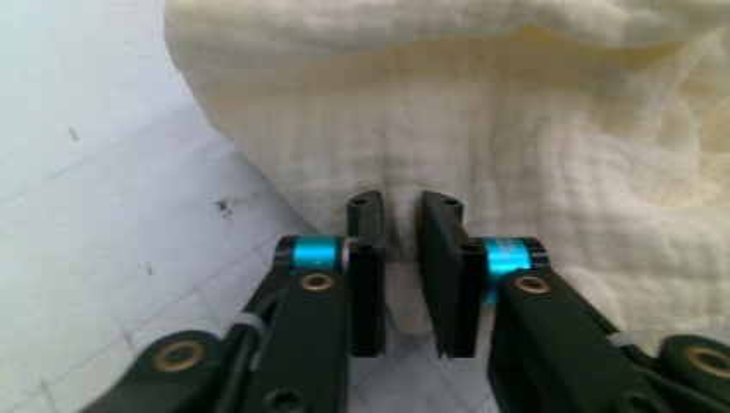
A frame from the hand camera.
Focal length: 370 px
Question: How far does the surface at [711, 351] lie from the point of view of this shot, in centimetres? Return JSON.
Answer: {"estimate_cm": 5.7}

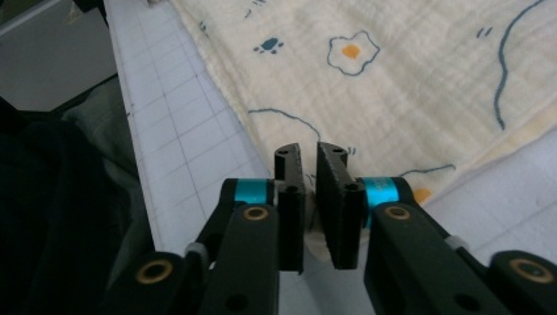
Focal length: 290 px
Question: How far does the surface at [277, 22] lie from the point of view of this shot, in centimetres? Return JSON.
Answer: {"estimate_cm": 18.4}

